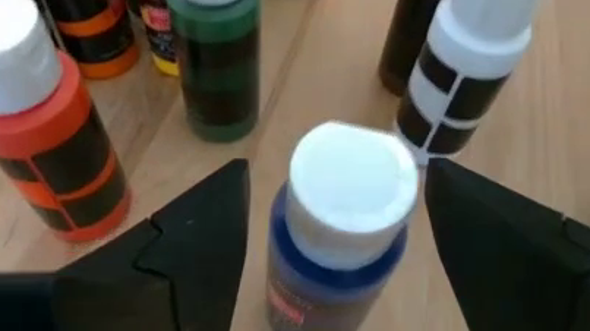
Can you confirm the orange bottle near 27,109 lies to the right of the end effector?
Nope

Project the fingertip-to-orange bottle near 27,109 vector onto the approach axis: how long is it? A rough figure will do. Tell me briefly.
Looks like 0.02 metres.

What's the distance to the white cap near 352,194 from the camera position? A rough figure will do. Tell me briefly.
Close to 0.09 metres.

